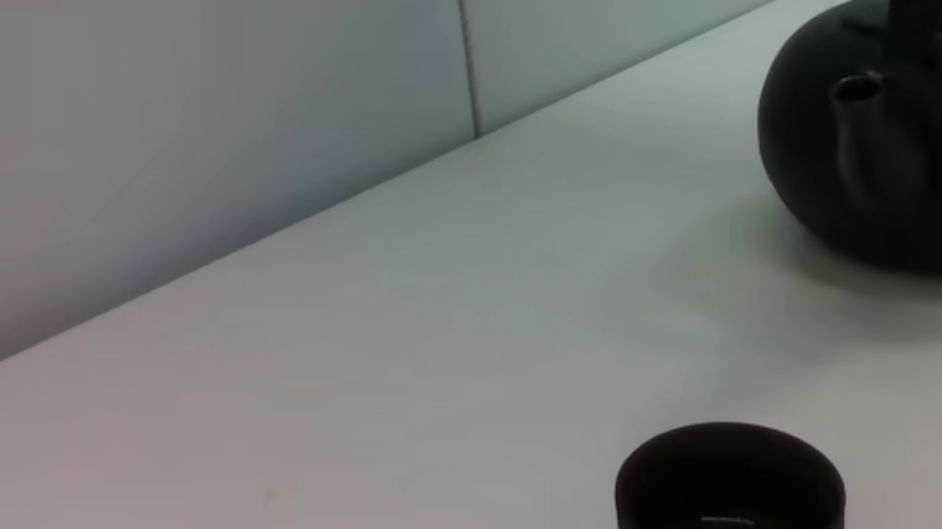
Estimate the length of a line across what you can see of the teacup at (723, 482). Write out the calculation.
Real size ≈ 5.1 cm
Endpoints: (616, 482), (841, 482)
Size in pixels = 841 − 616 = 225 px
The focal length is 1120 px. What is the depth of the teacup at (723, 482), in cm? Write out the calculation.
Distance = focal length × real size ÷ size in pixels = 1120 × 5.1 ÷ 225 = 25.4 cm
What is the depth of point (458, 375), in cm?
37.0
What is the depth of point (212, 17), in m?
0.471
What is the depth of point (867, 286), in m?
0.396
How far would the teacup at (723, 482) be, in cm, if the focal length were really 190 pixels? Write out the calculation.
Distance = focal length × real size ÷ size in pixels = 190 × 5.1 ÷ 225 = 4.3 cm
